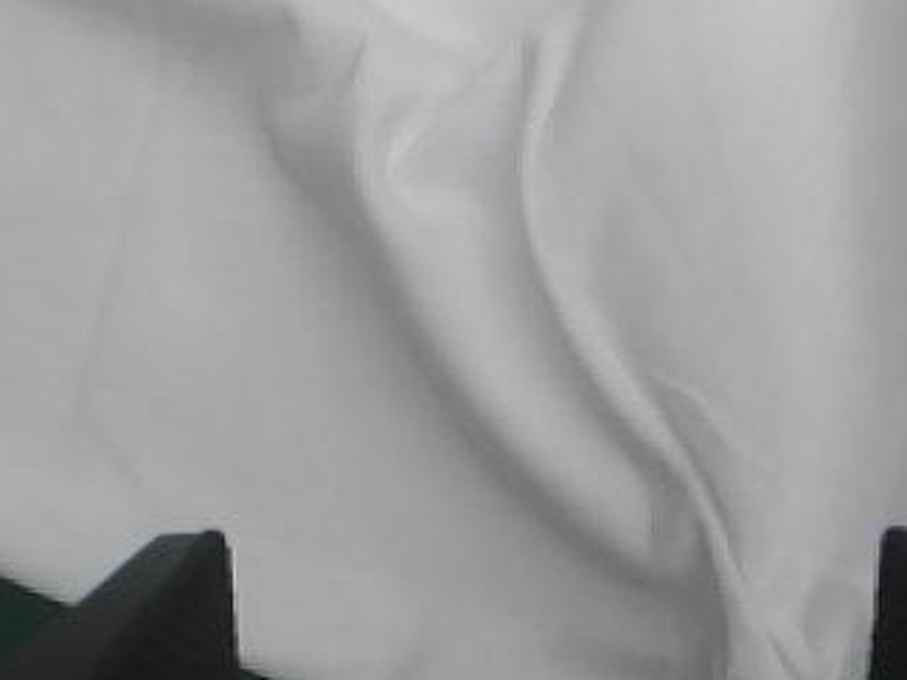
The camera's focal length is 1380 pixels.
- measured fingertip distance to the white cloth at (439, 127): 14 cm
